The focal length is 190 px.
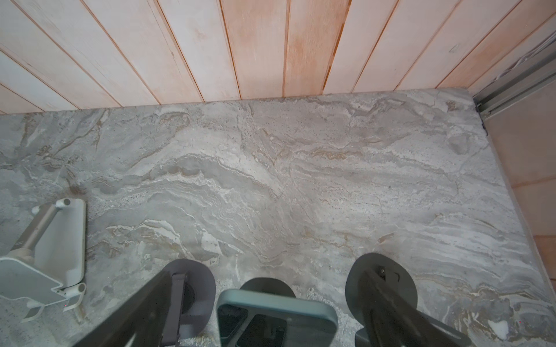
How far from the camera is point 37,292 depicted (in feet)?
0.78

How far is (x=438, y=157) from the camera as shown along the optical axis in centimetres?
28.9

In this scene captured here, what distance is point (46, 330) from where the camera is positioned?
24.9 cm

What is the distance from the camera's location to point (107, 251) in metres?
0.27

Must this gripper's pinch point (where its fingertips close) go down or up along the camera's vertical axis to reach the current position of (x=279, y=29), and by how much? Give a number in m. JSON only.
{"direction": "up", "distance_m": 0.207}

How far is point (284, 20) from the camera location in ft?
0.73

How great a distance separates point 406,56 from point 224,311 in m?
0.35

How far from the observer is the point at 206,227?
10.86 inches

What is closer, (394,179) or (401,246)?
(401,246)

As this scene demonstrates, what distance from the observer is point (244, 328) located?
0.12m

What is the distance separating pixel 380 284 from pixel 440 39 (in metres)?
0.32

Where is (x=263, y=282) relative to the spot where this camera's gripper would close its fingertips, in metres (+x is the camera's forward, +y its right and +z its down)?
(0.156, 0.000, 0.085)

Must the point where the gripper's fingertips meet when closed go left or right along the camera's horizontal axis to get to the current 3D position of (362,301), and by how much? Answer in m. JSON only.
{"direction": "right", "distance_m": 0.048}

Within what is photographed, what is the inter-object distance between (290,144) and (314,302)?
0.734ft

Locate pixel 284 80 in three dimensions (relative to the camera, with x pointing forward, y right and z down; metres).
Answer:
(0.301, 0.032, -0.130)

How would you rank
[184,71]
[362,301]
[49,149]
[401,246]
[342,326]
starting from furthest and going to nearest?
[49,149] → [184,71] → [401,246] → [342,326] → [362,301]

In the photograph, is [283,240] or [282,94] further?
[282,94]

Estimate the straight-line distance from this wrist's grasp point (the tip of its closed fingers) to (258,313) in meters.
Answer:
0.03

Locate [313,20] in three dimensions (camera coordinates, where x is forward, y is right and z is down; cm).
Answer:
(22.3, 5.7, -16.1)

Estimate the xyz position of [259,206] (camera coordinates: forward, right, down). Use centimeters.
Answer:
(28.0, -0.6, 5.0)

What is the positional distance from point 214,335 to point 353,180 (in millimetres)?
263

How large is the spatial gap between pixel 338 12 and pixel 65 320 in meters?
0.49

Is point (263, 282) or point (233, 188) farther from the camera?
point (233, 188)

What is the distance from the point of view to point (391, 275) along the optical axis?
23.5 cm

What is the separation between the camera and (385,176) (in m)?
0.28

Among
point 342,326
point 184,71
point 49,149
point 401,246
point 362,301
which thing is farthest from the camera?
point 49,149

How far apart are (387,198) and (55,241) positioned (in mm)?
474
